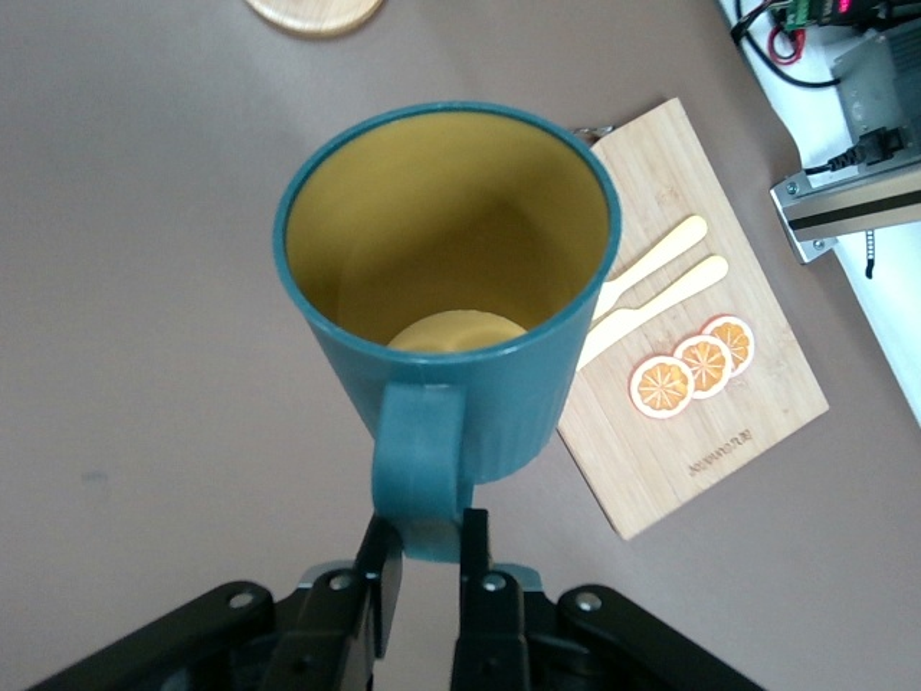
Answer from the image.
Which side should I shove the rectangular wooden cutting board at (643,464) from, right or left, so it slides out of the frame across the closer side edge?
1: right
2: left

2

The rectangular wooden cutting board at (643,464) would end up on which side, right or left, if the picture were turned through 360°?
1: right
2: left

1

